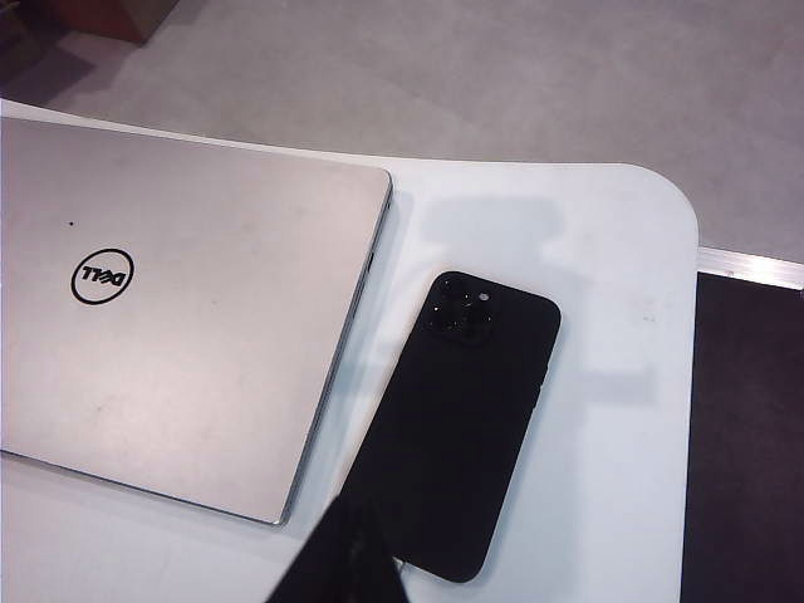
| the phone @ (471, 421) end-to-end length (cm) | 16.2 |
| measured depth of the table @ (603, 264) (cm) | 35.8 |
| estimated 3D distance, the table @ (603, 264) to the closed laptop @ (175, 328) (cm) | 26.5 |
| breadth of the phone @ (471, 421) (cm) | 7.9 |
